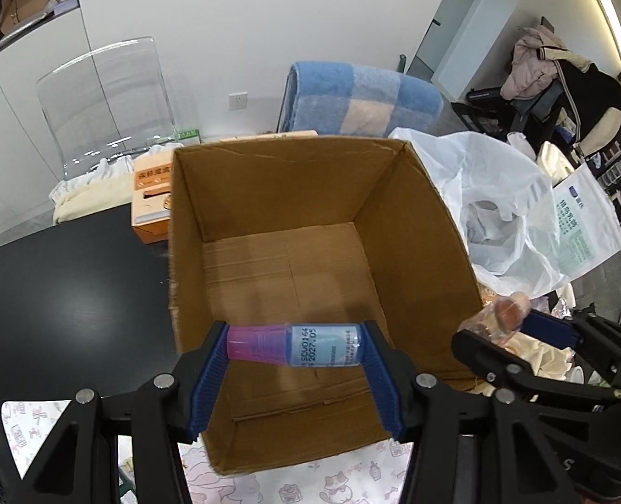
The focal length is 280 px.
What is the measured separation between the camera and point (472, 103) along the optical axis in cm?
205.0

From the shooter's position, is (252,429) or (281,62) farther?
(281,62)

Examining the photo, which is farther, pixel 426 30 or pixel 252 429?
pixel 426 30

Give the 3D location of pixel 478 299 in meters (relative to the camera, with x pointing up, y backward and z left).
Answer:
(-0.048, -0.248, -0.171)

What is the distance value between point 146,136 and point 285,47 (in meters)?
0.647

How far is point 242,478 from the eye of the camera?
302 millimetres

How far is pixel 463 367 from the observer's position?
10.33 inches

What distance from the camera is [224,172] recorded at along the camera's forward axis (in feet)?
0.951

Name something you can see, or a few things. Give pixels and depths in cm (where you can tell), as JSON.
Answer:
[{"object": "small blue-and-pink bottle", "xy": [292, 345], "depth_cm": 10.7}, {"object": "blue checked blanket", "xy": [360, 97], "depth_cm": 59.0}, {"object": "cardboard box", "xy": [420, 244], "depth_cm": 32.9}, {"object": "clear chair", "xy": [105, 102]}]

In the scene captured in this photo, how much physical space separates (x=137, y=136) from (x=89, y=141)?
18.3cm

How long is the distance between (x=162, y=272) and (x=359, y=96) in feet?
1.857

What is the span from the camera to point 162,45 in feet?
2.285

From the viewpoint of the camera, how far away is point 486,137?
449 millimetres

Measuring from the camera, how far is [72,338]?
32.0 centimetres

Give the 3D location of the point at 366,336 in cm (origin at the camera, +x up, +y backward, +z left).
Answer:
(-3.3, -10.5, -2.2)

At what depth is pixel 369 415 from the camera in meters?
0.270

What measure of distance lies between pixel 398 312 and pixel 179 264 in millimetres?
311

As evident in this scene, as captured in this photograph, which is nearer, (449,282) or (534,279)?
(449,282)
